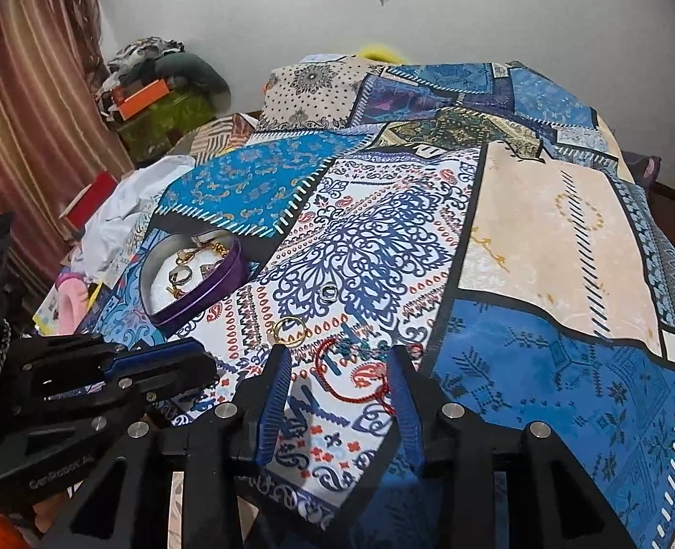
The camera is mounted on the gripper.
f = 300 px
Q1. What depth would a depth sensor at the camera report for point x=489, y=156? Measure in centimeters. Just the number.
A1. 23.4

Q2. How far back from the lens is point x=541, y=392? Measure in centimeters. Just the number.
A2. 10.2

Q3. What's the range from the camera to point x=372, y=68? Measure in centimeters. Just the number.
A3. 56.9

